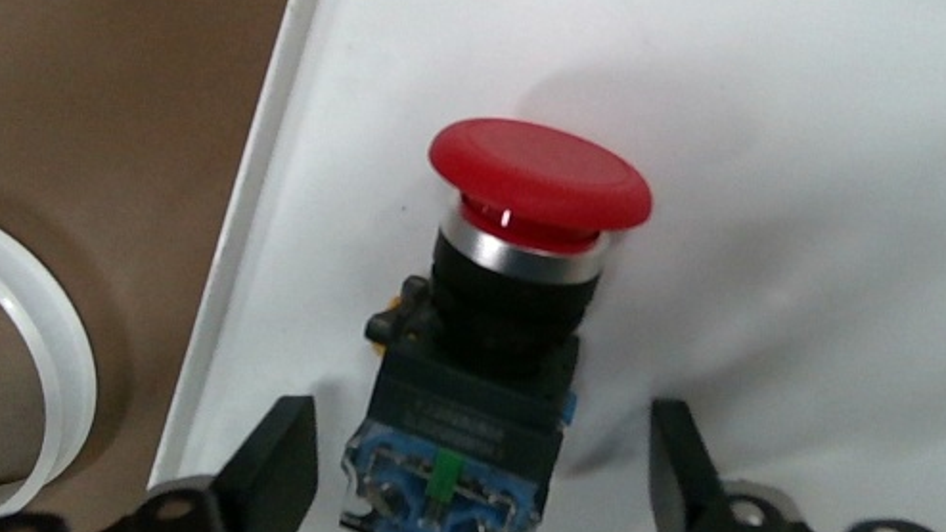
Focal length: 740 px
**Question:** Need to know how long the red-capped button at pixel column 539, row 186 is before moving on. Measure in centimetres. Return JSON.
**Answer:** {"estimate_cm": 4.1}

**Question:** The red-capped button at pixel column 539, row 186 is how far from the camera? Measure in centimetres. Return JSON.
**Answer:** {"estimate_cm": 12.9}

